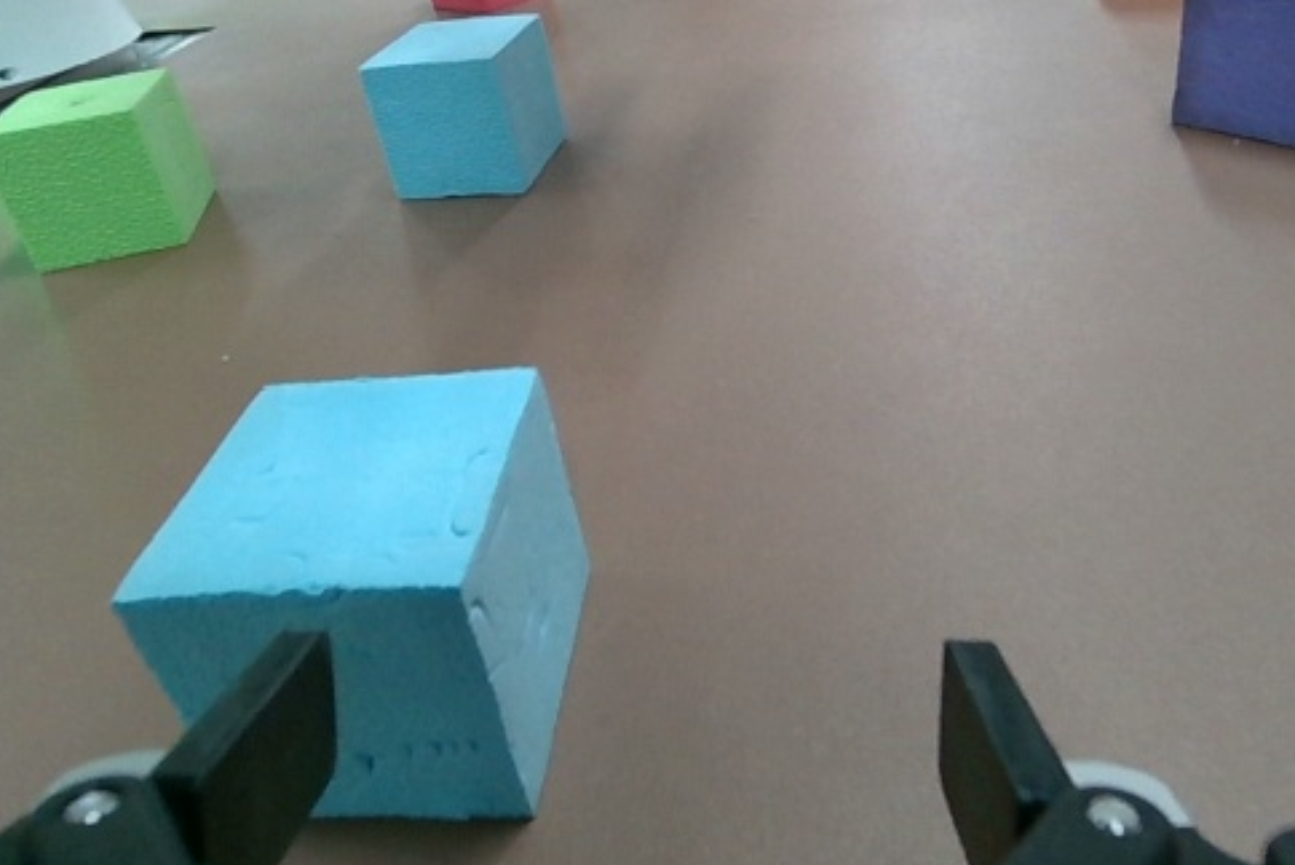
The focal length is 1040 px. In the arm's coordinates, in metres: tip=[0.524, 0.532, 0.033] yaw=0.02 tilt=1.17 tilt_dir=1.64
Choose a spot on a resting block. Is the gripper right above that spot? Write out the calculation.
Resting block: pixel (391, 512)
Where the gripper would land: (687, 824)
Error right in the picture ≈ -0.043 m
Error up in the picture ≈ 0.022 m
Picture right, in the arm's axes = (cos(yaw), sin(yaw)) = (cos(0.02), sin(0.02)) = (1.000, 0.020)
Picture up, in the arm's axes = (-sin(yaw), cos(yaw)) = (-0.020, 1.000)
Move = error right × picture right + error up × picture up = -0.043 × (1.000, 0.020) + 0.022 × (-0.020, 1.000) = (-0.043, 0.021) m
Goal = tip + move = (0.524, 0.532) + (-0.043, 0.021) = (0.481, 0.553) m
Length of the move = √((-0.043)² + 0.021²) = 0.048 m
Lined up (within 0.02 m)? 0.048 ≥ 0.02, so no
